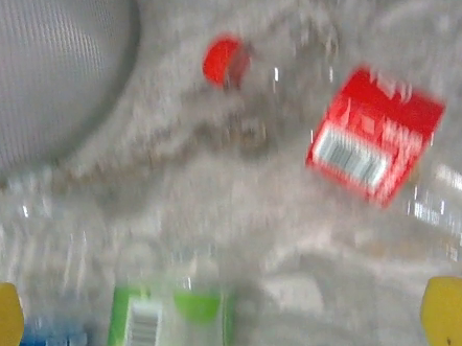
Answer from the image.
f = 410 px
Question: Suppose the red-labelled bottle at column 373, row 137 stays put and the green-labelled bottle at column 169, row 333 gets nudged away from it. Seen from the camera, does the green-labelled bottle at column 169, row 333 slide right or left?
Answer: Left

Question: In top-left-origin pixel coordinates, would checking whether the y of the red-labelled bottle at column 373, row 137 is below the y of the green-labelled bottle at column 169, row 333 numerically return true?
Answer: Yes

Question: Viewing this photo the right way up, on which side of the red-labelled bottle at column 373, row 137 does the green-labelled bottle at column 169, row 333 appear: right or left?
Answer: Left

